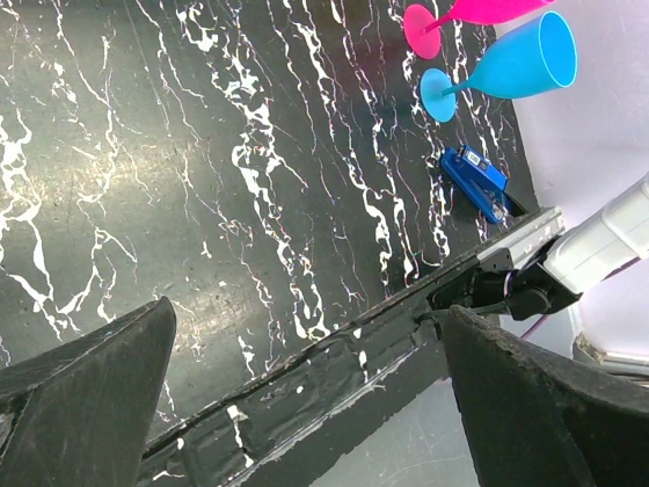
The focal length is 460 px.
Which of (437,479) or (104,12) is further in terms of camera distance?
(437,479)

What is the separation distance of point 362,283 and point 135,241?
0.26 meters

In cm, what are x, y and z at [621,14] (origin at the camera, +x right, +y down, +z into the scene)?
(42.0, -32.4, 65.1)

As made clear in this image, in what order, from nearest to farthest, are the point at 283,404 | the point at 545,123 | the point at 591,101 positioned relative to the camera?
the point at 283,404 < the point at 591,101 < the point at 545,123

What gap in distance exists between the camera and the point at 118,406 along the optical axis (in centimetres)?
10.6

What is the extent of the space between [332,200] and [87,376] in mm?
424

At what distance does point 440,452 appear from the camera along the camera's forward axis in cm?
58.6

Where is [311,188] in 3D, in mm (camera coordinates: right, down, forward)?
(-14, -59, 488)

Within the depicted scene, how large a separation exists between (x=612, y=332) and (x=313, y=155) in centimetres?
67.1

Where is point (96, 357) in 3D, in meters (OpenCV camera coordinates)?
(-0.049, 0.024, 0.095)

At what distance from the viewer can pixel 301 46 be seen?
0.49m

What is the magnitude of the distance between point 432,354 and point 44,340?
1.445 ft

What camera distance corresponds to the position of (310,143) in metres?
0.49

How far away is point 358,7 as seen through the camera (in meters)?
0.55

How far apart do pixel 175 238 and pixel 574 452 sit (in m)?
0.36

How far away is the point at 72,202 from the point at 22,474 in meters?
0.32

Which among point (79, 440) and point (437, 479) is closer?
point (79, 440)

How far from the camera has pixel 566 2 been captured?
27.30 inches

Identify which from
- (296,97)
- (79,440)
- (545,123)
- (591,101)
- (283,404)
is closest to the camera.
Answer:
(79,440)

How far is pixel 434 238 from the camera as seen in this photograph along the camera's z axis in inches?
23.95

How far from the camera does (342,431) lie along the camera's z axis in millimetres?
489

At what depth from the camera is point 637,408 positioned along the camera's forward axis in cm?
6.4

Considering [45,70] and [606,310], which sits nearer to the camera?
[45,70]
